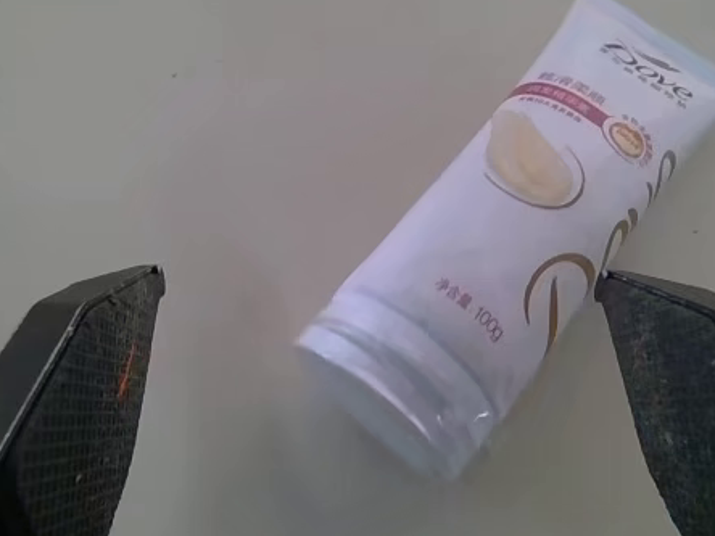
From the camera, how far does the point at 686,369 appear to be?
0.08 m

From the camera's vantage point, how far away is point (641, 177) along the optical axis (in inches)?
5.61

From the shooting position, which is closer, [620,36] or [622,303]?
[622,303]

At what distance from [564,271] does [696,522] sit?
58mm

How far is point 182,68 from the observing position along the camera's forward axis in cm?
16.4

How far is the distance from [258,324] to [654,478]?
7.8 cm

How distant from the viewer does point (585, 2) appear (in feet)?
0.54

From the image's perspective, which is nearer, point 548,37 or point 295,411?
point 295,411

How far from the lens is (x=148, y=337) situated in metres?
0.09

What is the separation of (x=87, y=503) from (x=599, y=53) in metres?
0.15

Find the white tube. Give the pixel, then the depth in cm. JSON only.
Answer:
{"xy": [520, 219], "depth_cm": 12.7}

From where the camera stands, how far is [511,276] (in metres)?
0.12

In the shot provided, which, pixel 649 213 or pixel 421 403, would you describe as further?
pixel 649 213

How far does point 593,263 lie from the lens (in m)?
0.13

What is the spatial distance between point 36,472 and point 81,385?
0.037ft

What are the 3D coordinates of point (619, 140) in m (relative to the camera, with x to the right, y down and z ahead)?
(0.057, -0.028, 0.143)

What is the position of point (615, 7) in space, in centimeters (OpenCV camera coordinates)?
(6.7, -6.8, 16.7)

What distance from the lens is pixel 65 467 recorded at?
6.4 centimetres
